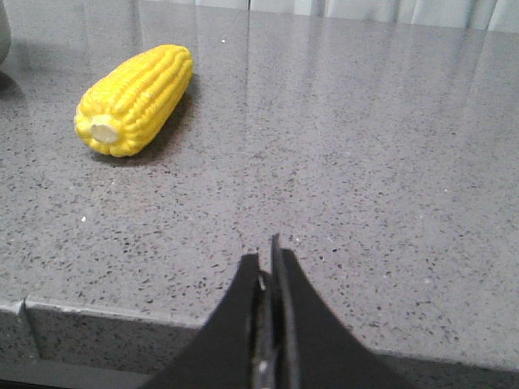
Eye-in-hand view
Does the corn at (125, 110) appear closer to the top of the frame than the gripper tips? Yes.
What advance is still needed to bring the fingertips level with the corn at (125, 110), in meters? Moving straight along its axis, the tool tip reaches the level of the corn at (125, 110) after 0.166 m.
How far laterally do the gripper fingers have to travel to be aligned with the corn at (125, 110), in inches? The lateral shift required before the jaws line up with the corn at (125, 110) is 3.5 in left.
